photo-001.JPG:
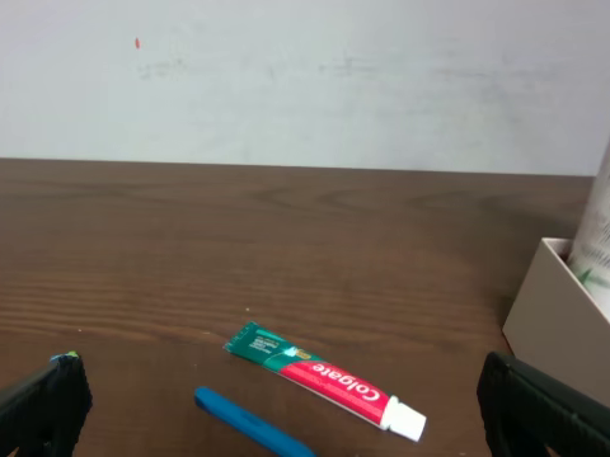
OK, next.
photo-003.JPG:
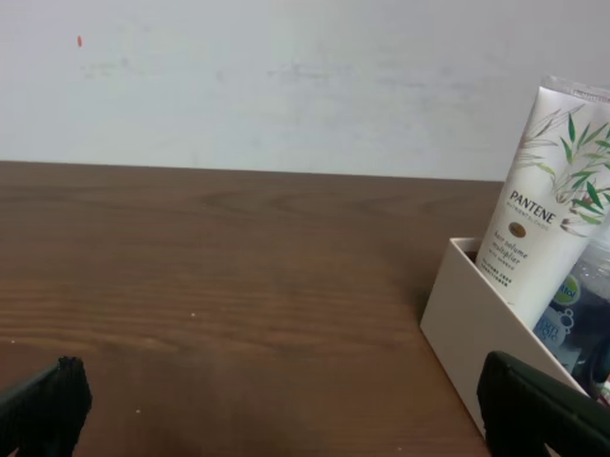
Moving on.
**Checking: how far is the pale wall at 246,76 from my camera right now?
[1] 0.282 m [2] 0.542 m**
[2] 0.542 m

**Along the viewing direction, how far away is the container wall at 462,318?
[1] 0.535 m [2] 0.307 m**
[2] 0.307 m

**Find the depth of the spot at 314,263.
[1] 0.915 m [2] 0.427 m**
[2] 0.427 m

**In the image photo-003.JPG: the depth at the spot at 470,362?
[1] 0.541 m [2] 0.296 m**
[2] 0.296 m

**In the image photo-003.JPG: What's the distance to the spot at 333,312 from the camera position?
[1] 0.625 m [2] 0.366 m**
[2] 0.366 m

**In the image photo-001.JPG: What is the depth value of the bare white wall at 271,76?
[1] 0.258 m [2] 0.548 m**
[2] 0.548 m

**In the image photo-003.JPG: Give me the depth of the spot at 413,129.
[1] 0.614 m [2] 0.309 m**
[1] 0.614 m

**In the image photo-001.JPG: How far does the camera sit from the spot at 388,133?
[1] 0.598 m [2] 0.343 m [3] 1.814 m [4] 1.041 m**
[1] 0.598 m

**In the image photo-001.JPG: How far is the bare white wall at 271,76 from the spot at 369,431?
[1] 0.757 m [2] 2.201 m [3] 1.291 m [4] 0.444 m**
[4] 0.444 m

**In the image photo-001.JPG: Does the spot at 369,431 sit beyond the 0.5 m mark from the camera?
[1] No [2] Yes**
[1] No

